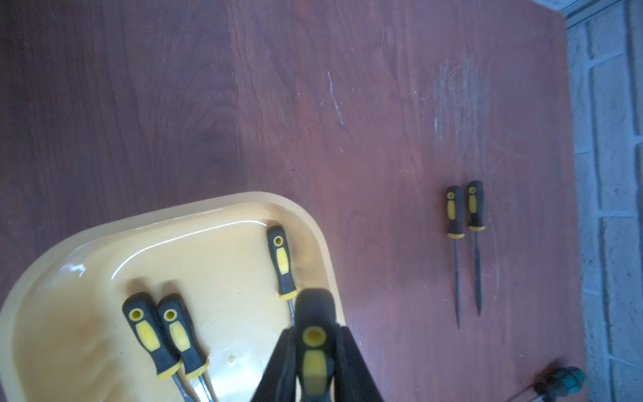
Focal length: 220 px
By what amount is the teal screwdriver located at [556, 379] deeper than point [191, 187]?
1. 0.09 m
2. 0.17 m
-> 2
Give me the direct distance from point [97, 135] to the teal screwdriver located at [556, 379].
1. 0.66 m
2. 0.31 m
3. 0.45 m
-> 1
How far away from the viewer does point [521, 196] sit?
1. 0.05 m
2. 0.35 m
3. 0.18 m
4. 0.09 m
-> 2
